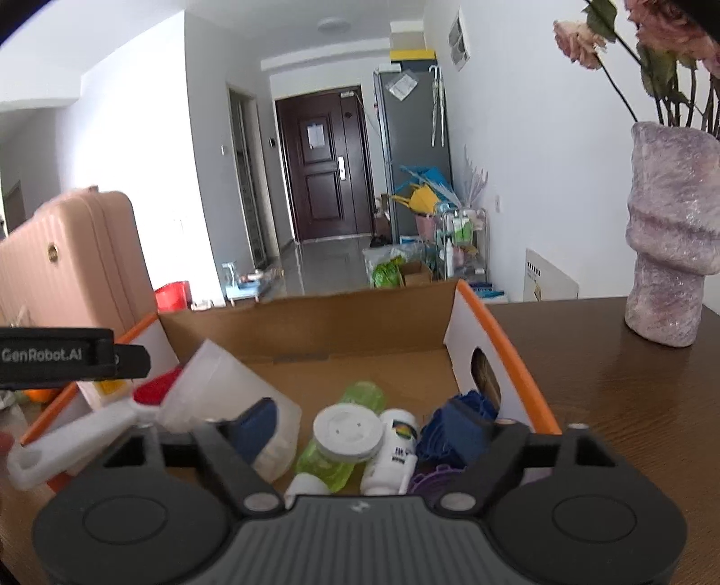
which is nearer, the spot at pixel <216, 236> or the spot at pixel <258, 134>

the spot at pixel <216, 236>

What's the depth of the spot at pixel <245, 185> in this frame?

approximately 3.20 meters

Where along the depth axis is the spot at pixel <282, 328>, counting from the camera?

approximately 0.32 meters

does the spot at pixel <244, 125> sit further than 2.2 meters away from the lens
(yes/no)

yes

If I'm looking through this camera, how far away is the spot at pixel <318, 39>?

approximately 2.84 meters

